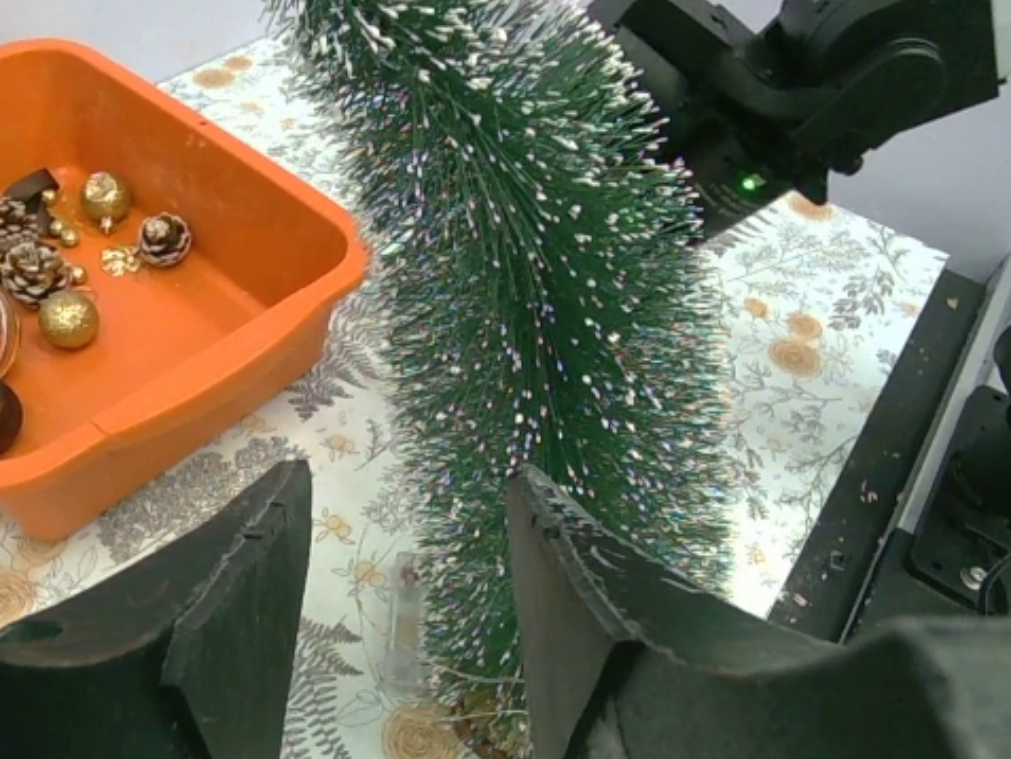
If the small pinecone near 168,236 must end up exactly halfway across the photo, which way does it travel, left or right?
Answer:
right
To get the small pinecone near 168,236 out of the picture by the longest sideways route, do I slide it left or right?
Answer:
right
